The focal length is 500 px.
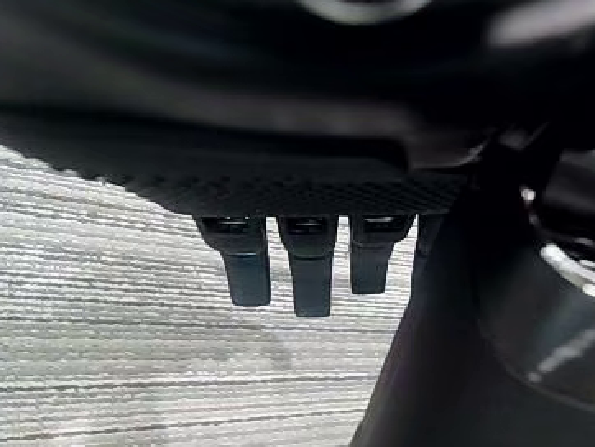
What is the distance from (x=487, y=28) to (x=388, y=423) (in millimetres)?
49

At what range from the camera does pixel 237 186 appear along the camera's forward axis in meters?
0.083

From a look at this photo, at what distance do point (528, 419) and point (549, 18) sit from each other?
0.042m

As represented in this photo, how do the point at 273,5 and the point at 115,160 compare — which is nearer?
the point at 273,5

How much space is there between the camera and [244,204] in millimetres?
89

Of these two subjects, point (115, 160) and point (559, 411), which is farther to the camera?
point (115, 160)

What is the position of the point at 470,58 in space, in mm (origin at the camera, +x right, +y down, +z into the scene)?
(18, -17, 53)

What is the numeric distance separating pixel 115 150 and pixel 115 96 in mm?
11

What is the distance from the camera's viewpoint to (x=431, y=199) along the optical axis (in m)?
0.081

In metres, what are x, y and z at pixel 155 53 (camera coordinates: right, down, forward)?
(-0.014, -0.017, 0.056)

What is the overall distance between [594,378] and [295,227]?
10.9 cm

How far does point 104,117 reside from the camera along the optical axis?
6.3 centimetres

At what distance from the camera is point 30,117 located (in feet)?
0.208

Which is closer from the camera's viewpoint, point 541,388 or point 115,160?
point 541,388

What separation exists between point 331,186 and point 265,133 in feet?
0.061

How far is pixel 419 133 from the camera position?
62 millimetres

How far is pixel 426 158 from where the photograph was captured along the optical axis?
2.67 inches

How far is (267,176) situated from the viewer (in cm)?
7.8

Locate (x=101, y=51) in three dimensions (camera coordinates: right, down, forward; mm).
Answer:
(-19, -17, 56)

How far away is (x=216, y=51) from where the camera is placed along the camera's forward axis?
55 mm

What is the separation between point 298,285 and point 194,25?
143mm
